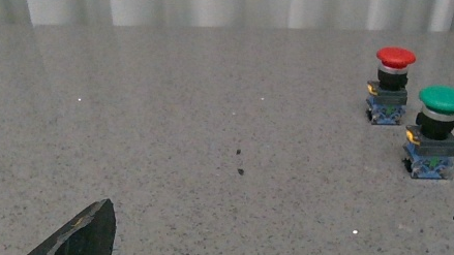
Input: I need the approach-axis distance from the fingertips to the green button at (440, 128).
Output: about 0.207 m
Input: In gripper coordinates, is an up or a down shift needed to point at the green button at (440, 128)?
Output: down
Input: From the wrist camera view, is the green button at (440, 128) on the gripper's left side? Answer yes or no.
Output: no
